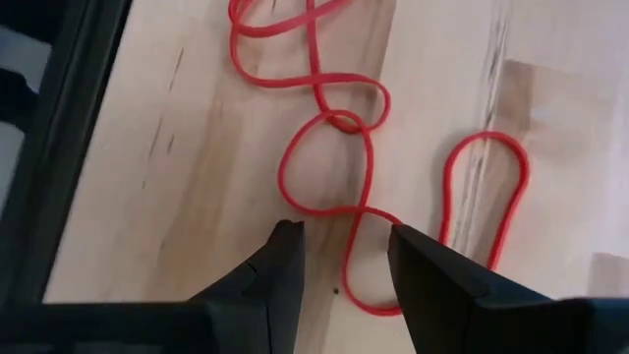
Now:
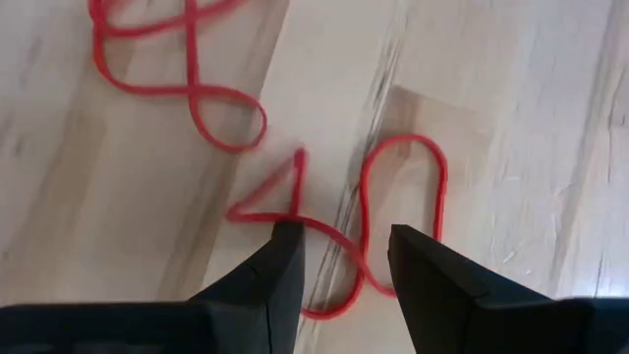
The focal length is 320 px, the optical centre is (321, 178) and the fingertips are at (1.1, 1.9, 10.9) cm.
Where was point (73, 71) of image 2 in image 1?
[212, 71]
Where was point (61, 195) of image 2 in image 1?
[206, 189]
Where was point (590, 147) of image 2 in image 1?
out of view
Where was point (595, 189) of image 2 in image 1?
out of view
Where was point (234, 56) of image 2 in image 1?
[351, 46]
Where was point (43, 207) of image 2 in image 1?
[192, 202]
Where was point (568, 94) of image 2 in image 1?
out of view
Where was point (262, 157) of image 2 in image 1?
[388, 139]
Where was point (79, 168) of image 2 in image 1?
[221, 163]
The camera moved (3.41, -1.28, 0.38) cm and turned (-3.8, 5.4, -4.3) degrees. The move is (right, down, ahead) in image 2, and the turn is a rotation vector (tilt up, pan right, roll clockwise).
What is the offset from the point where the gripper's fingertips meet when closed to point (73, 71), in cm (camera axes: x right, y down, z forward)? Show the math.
Match in image 1: (212, 71)
Lens distortion: small
With the camera's turn undone = (212, 71) rotated by (3.8, -5.4, 4.3) degrees = (184, 33)
Disparity in x = 184 - 73 = 111 px
Pixels from centre = 184 - 321 = -137 px
Depth = (focal length * move right - pixels from centre * move ahead) / disparity = (320 * 3.41 - (-137) * 0.38) / 111 = (1091.2 - (-52.06)) / 111 = 1143.26 / 111 = 10.3 cm
Right of the camera = (x - centre x) * depth / focal length = (73 - 321) * 10.3 / 320 = -8.0 cm
Down from the camera = (y - centre y) * depth / focal length = (71 - 178) * 10.3 / 320 = -3.4 cm
From the fingertips = (right, down, depth) - fingertips = (-8.0, -3.4, 10.3) - (1.1, 1.9, 10.9) = (-9.1, -5.3, -0.6) cm
If I closed now, would that point be between the fingertips? no
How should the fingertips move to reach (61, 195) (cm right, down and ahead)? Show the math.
Match in image 1: (206, 189)
Lens distortion: small
With the camera's turn undone = (206, 189) rotated by (3.8, -5.4, 4.3) degrees = (171, 158)
Disparity in x = 171 - 61 = 110 px
Pixels from centre = 171 - 321 = -150 px
Depth = (focal length * move right - pixels from centre * move ahead) / disparity = (320 * 3.41 - (-150) * 0.38) / 110 = (1091.2 - (-57)) / 110 = 1148.2 / 110 = 10.4 cm
Right of the camera = (x - centre x) * depth / focal length = (61 - 321) * 10.4 / 320 = -8.4 cm
Down from the camera = (y - centre y) * depth / focal length = (195 - 178) * 10.4 / 320 = 0.6 cm
From the fingertips = (right, down, depth) - fingertips = (-8.4, 0.6, 10.4) - (1.1, 1.9, 10.9) = (-9.5, -1.3, -0.5) cm
If I closed now, would that point be between the fingertips? no
